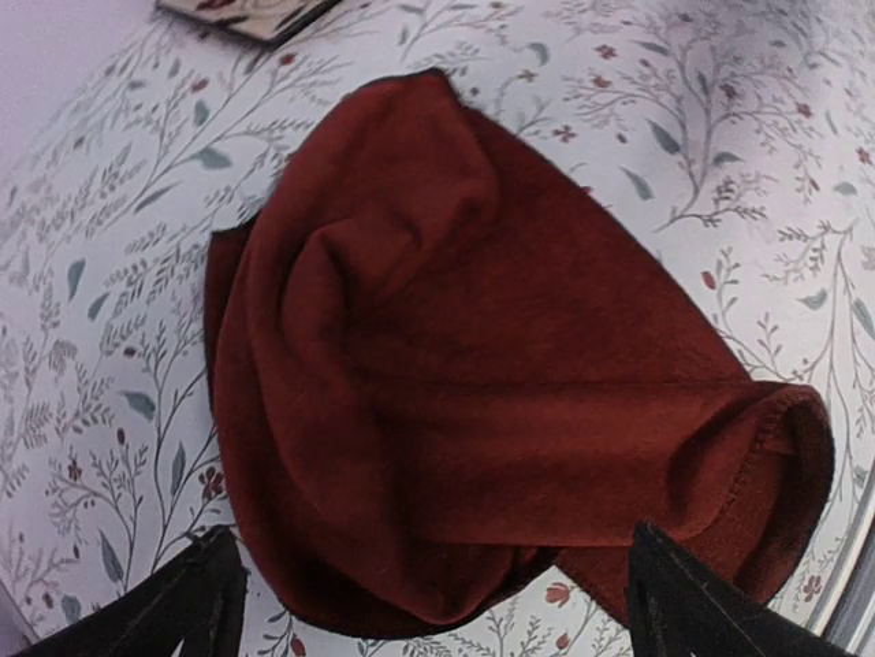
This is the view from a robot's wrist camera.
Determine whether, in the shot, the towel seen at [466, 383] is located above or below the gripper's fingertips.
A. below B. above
B
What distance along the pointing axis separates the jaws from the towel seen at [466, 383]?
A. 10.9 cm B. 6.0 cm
A
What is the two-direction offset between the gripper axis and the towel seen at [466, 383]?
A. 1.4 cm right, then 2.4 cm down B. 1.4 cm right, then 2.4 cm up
A
